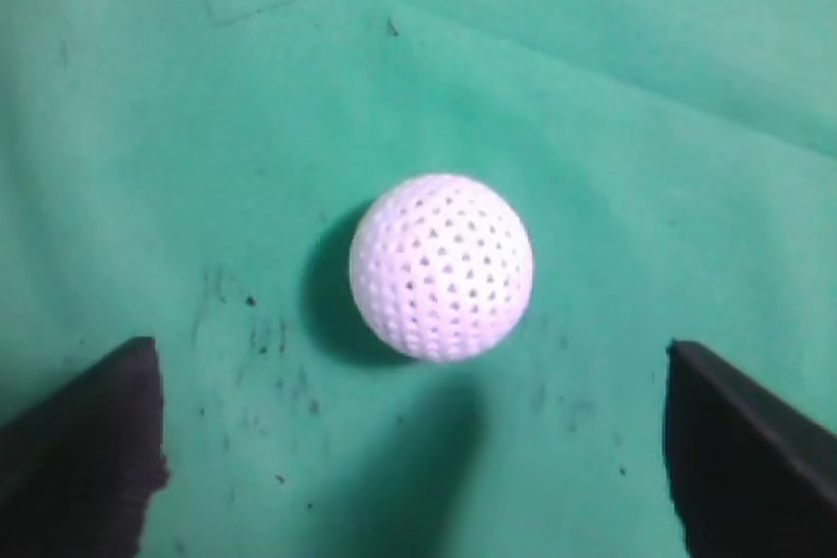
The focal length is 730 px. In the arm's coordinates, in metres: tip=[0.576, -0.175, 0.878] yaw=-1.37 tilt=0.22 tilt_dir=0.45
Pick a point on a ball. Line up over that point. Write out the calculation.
Ball: at (443, 258)
Where the gripper would land: (411, 280)
Error right in the picture ≈ 0.006 m
Error up in the picture ≈ 0.005 m
Picture right, in the arm's axes = (cos(yaw), sin(yaw)) = (cos(-1.37), sin(-1.37)) = (0.199, -0.980)
Picture up, in the arm's axes = (-sin(yaw), cos(yaw)) = (0.980, 0.199)
Move = error right · picture right + error up · picture up = 0.006 · (0.199, -0.980) + 0.005 · (0.980, 0.199) = (0.006, -0.005) m
New position = tip + move = (0.576, -0.175) + (0.006, -0.005) = (0.582, -0.180) m
Length of the move = √(0.006² + (-0.005)²) = 0.008 m
Lined up before moving (within 0.02 m)? 0.008 < 0.02, so yes
